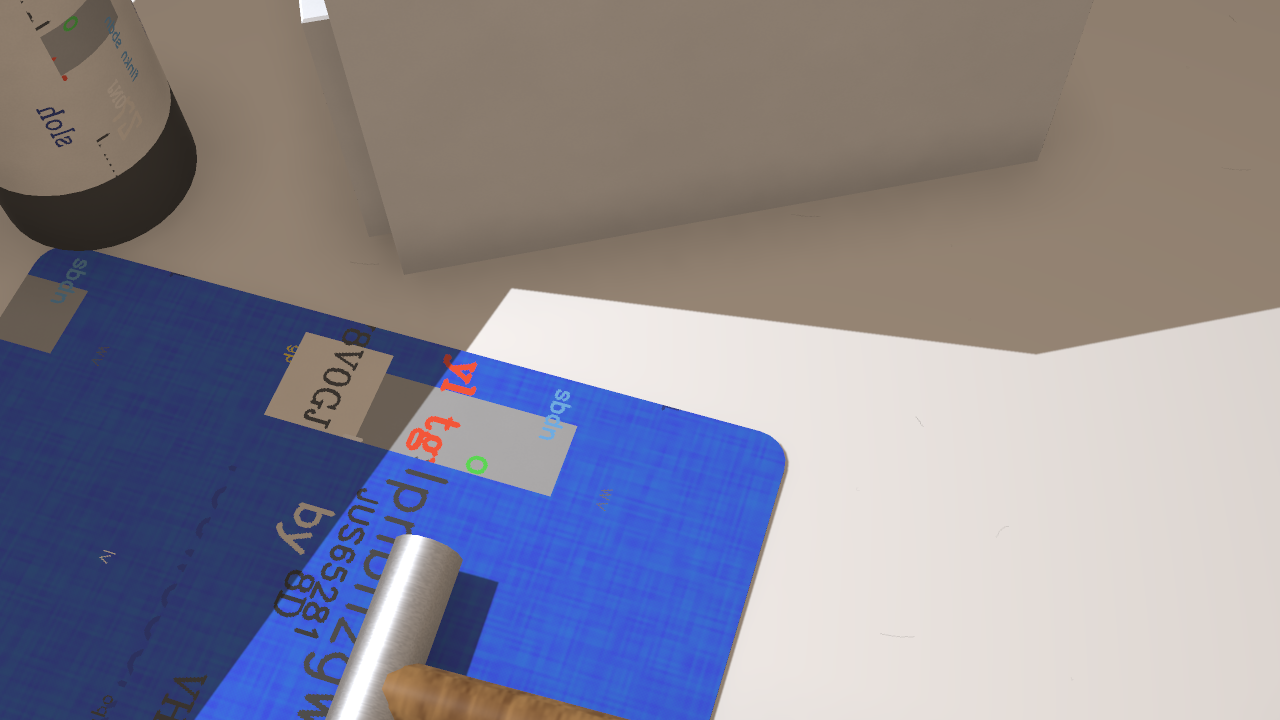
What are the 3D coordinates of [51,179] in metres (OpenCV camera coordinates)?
(-0.241, -0.074, 0.587)

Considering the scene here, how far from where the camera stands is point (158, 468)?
1.888 ft

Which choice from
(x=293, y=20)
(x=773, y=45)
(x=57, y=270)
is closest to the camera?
(x=773, y=45)

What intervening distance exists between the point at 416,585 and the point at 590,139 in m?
0.187

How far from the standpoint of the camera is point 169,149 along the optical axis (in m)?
0.621

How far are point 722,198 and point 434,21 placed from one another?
17.0cm

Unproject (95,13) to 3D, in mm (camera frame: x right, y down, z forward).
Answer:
(-207, -132, 545)

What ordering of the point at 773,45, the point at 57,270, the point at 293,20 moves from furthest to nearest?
1. the point at 293,20
2. the point at 57,270
3. the point at 773,45

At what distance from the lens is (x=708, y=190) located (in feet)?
2.019

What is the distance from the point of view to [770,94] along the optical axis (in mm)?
569

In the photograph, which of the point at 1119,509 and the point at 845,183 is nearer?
the point at 1119,509

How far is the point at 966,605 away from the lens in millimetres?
541

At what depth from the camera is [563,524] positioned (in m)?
0.559

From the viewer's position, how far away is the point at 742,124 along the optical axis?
582mm

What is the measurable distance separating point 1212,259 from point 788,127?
195mm

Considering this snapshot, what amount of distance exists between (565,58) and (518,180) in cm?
7.0

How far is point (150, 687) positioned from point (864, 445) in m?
0.288

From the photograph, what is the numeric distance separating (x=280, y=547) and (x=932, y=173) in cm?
32.2

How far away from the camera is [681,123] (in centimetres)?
57.3

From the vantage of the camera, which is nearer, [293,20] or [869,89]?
[869,89]

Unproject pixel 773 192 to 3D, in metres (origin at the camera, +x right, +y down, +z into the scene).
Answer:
(0.058, -0.073, 0.626)

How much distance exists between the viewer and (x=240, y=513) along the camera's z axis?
0.565 m
